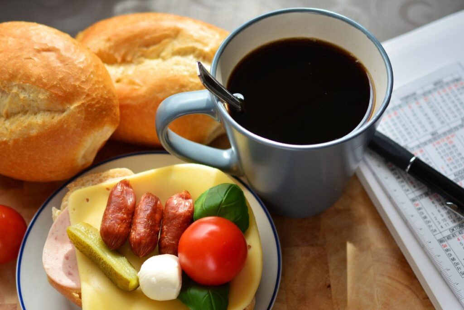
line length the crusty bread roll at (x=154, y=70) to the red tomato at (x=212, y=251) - 14 cm
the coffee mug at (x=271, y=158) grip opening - 10 cm
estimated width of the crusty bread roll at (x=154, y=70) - 8 cm
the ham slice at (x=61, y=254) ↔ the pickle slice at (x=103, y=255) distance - 4 cm
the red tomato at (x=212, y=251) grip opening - 4 cm
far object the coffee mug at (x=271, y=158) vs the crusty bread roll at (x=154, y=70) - the crusty bread roll
